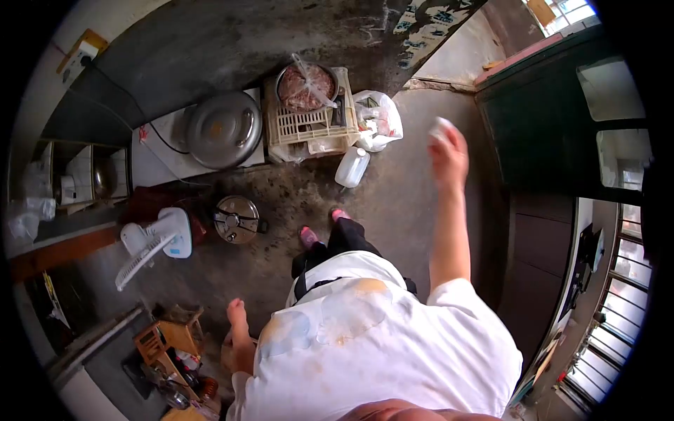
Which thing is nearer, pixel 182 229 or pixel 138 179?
pixel 138 179

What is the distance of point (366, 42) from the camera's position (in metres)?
0.576

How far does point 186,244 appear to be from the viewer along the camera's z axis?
944 millimetres

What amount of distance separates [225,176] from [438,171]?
1104 millimetres

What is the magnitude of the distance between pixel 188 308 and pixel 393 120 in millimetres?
1878

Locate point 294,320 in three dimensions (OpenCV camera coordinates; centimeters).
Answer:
(-5.2, 16.4, 28.9)

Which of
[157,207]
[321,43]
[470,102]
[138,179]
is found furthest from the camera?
[470,102]

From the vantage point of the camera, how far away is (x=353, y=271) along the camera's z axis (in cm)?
45.4

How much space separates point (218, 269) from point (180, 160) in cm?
81.5

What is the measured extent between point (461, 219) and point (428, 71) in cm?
135.1

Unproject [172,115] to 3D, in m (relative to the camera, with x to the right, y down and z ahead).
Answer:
(-0.683, -0.414, 0.679)

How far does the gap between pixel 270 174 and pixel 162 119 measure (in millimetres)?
716

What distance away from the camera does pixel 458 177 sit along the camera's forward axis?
36.6 cm

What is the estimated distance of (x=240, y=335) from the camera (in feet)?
1.527

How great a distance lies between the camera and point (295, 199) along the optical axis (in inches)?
51.43

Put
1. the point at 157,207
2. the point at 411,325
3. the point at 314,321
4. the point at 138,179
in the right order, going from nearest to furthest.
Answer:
1. the point at 411,325
2. the point at 314,321
3. the point at 138,179
4. the point at 157,207

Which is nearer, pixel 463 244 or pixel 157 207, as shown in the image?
pixel 463 244

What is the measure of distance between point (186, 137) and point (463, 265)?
941mm

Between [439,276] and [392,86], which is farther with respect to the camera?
[392,86]

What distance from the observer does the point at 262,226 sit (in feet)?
3.602

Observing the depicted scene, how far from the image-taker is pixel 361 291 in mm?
298

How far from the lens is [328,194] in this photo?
4.211 feet

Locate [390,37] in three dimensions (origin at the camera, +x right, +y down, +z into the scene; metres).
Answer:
(0.212, -0.604, 0.543)
